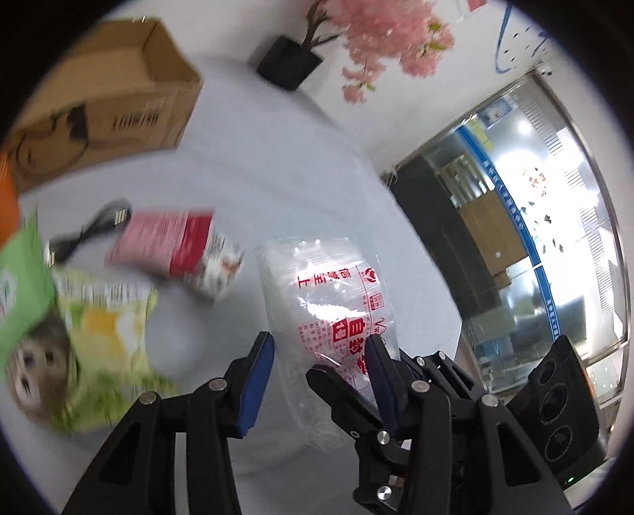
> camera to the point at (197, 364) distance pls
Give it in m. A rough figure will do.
0.14
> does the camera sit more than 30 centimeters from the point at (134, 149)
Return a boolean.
false
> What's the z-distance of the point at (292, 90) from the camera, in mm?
446
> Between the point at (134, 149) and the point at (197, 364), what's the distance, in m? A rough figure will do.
0.20
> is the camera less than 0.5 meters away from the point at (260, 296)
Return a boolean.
true
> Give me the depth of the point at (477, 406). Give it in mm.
63
